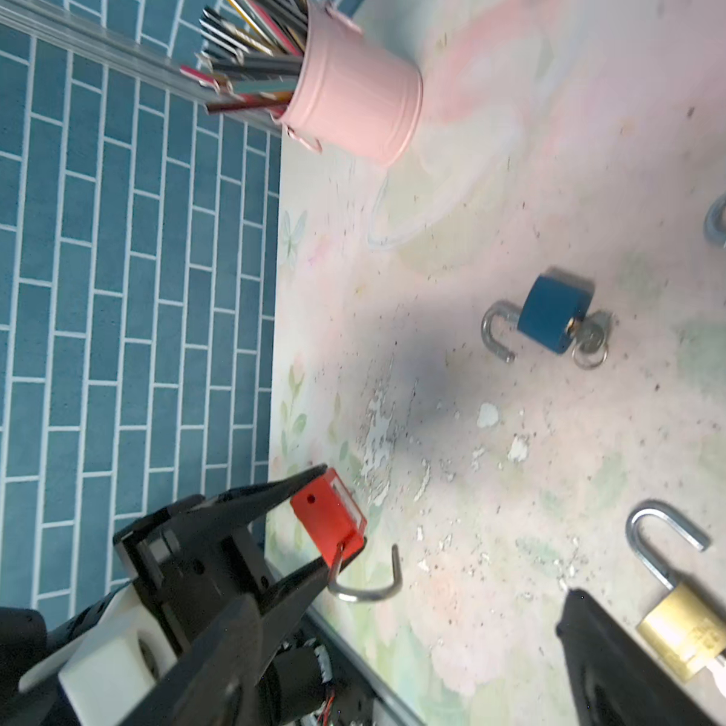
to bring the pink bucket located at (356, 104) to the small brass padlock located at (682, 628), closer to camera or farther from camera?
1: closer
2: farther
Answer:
1
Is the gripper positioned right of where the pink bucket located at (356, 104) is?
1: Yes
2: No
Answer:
1
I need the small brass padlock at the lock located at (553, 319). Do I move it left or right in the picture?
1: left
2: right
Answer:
1
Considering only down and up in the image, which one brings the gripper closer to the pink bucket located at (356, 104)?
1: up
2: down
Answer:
1
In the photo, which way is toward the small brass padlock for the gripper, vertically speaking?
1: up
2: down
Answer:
2
